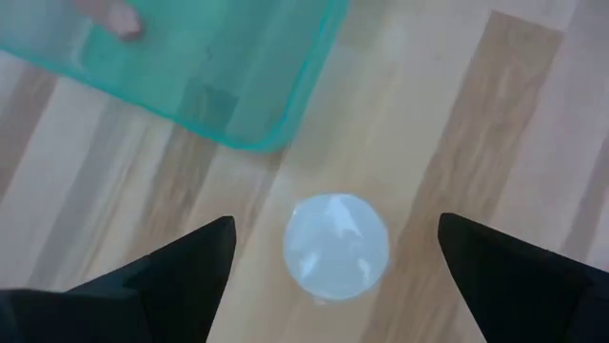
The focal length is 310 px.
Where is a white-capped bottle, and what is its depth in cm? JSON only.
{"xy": [335, 247], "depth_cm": 13.4}
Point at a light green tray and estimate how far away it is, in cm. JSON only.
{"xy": [182, 67], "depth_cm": 21.5}
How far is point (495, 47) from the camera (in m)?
0.197
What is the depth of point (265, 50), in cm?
21.1
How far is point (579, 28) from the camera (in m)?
0.193
